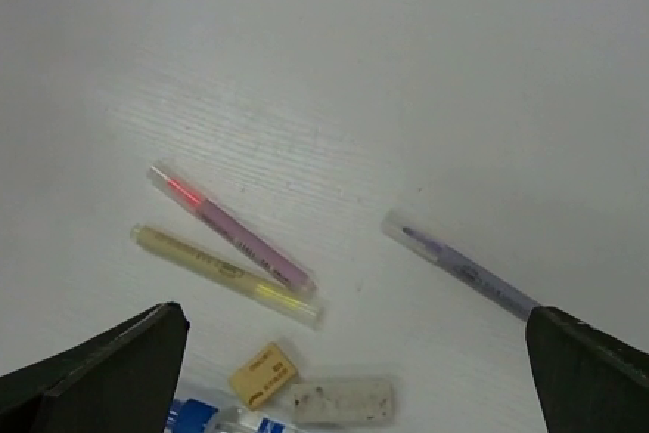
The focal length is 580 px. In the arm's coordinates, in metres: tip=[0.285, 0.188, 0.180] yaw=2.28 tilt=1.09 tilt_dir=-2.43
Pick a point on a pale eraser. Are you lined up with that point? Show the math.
Pale eraser: at (345, 399)
Going straight down, the gripper lands at: (359, 351)
Gap right in the picture ≈ -0.007 m
Gap up in the picture ≈ -0.025 m
Picture right, in the arm's axes = (cos(yaw), sin(yaw)) = (cos(2.28), sin(2.28)) = (-0.651, 0.759)
Picture up, in the arm's axes = (-sin(yaw), cos(yaw)) = (-0.759, -0.651)
Move = gap right * picture right + gap up * picture up = -0.007 * (-0.651, 0.759) + (-0.025) * (-0.759, -0.651) = (0.024, 0.011) m
New position = tip + move = (0.285, 0.188) + (0.024, 0.011) = (0.309, 0.199) m
Length of the move = sqrt(0.024^2 + 0.011^2) = 0.026 m
Lined up (within 0.02 m)? 0.026 >= 0.02, so no
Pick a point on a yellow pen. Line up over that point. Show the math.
Yellow pen: at (226, 272)
Going straight down, the gripper lands at: (359, 351)
Gap right in the picture ≈ -0.074 m
Gap up in the picture ≈ 0.043 m
Picture right, in the arm's axes = (cos(yaw), sin(yaw)) = (cos(2.28), sin(2.28)) = (-0.651, 0.759)
Picture up, in the arm's axes = (-sin(yaw), cos(yaw)) = (-0.759, -0.651)
Move = gap right * picture right + gap up * picture up = -0.074 * (-0.651, 0.759) + 0.043 * (-0.759, -0.651) = (0.016, -0.084) m
New position = tip + move = (0.285, 0.188) + (0.016, -0.084) = (0.301, 0.104) m
Length of the move = sqrt(0.016^2 + (-0.084)^2) = 0.086 m
Lined up already (within 0.02 m)? 0.086 >= 0.02, so no
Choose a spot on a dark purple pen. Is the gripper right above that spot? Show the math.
Dark purple pen: at (460, 272)
Going straight down, the gripper lands at: (359, 351)
Gap right in the picture ≈ 0.058 m
Gap up in the picture ≈ 0.044 m
Picture right, in the arm's axes = (cos(yaw), sin(yaw)) = (cos(2.28), sin(2.28)) = (-0.651, 0.759)
Picture up, in the arm's axes = (-sin(yaw), cos(yaw)) = (-0.759, -0.651)
Move = gap right * picture right + gap up * picture up = 0.058 * (-0.651, 0.759) + 0.044 * (-0.759, -0.651) = (-0.071, 0.015) m
New position = tip + move = (0.285, 0.188) + (-0.071, 0.015) = (0.214, 0.203) m
Length of the move = sqrt((-0.071)^2 + 0.015^2) = 0.073 m
Lined up (within 0.02 m)? 0.073 >= 0.02, so no
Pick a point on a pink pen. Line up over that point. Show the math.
Pink pen: at (232, 229)
Going straight down, the gripper lands at: (359, 351)
Gap right in the picture ≈ -0.072 m
Gap up in the picture ≈ 0.068 m
Picture right, in the arm's axes = (cos(yaw), sin(yaw)) = (cos(2.28), sin(2.28)) = (-0.651, 0.759)
Picture up, in the arm's axes = (-sin(yaw), cos(yaw)) = (-0.759, -0.651)
Move = gap right * picture right + gap up * picture up = -0.072 * (-0.651, 0.759) + 0.068 * (-0.759, -0.651) = (-0.005, -0.099) m
New position = tip + move = (0.285, 0.188) + (-0.005, -0.099) = (0.280, 0.089) m
Length of the move = sqrt((-0.005)^2 + (-0.099)^2) = 0.099 m
Lined up already (within 0.02 m)? 0.099 >= 0.02, so no
